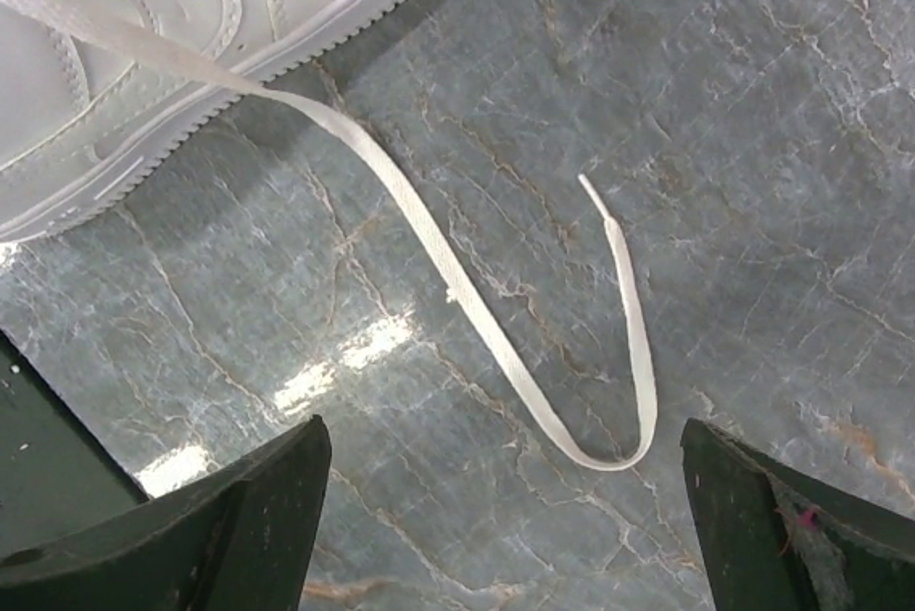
**Is the shoe near (91, 120) still farther away than 4.2 inches along the line the tool tip is pointing? (Y/N)**
N

**To center the gripper on the shoe near (91, 120), go left or right?**
left

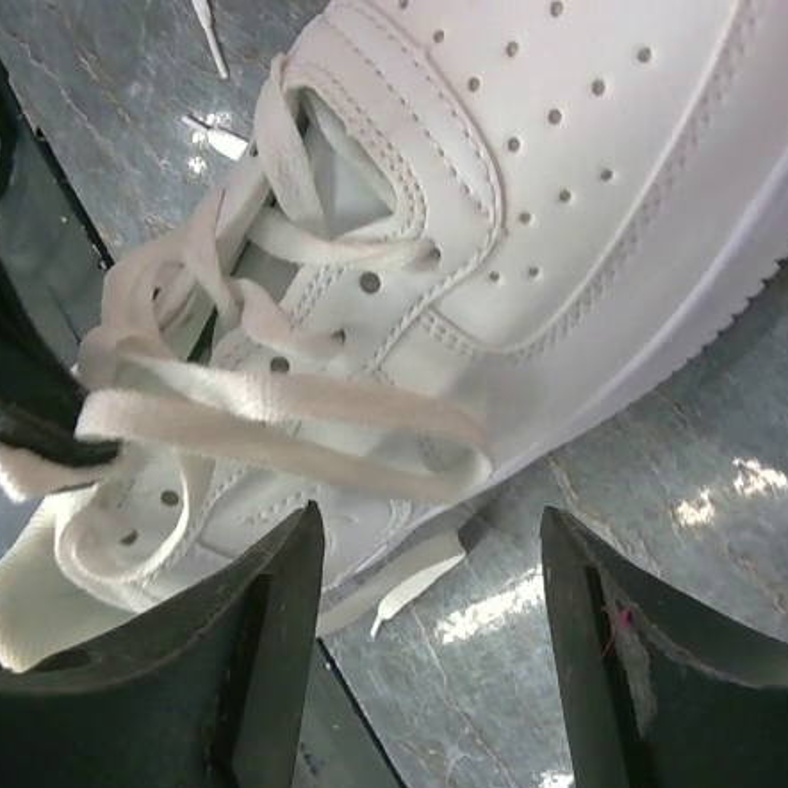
**To center the gripper on the shoe near (498, 209), go left or right?**
right

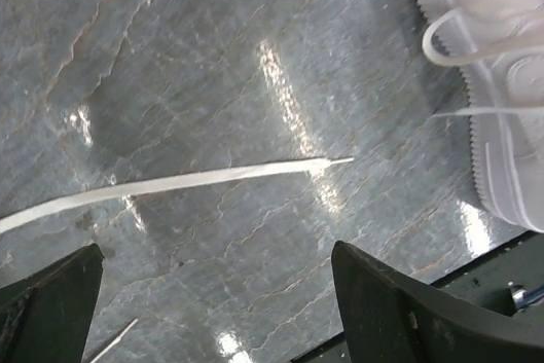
**To center the gripper on the shoe near (480, 0), go left or right?**
right

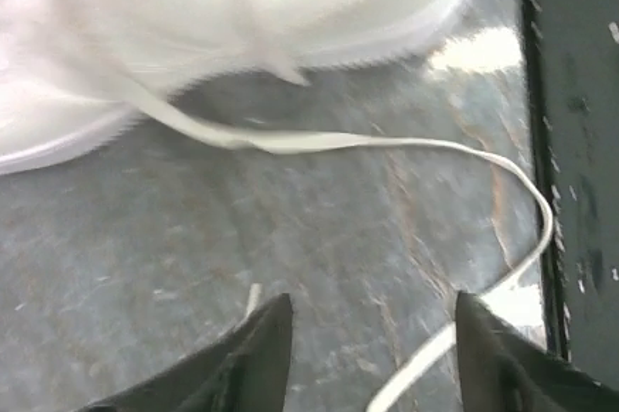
**To center the gripper on the sneaker near (70, 16), go left or right?**
left

